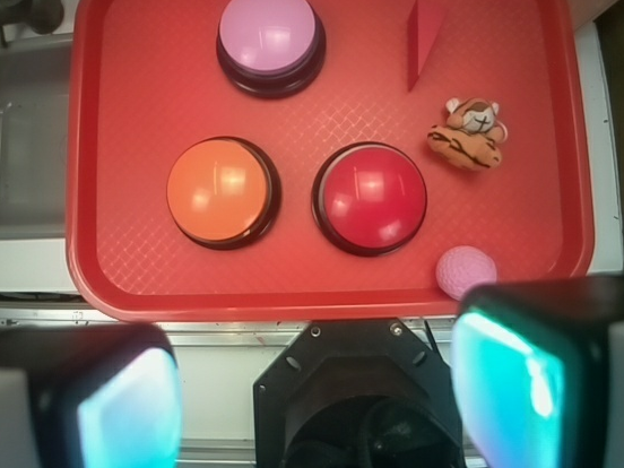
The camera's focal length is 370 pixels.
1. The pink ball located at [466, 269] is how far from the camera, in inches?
11 inches
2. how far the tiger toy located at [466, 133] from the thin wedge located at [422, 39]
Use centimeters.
8 centimeters
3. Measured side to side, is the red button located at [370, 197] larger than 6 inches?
no
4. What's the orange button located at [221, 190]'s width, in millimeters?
81 millimeters
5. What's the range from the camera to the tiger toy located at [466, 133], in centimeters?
27 centimeters
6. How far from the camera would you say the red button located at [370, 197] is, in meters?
0.26 meters
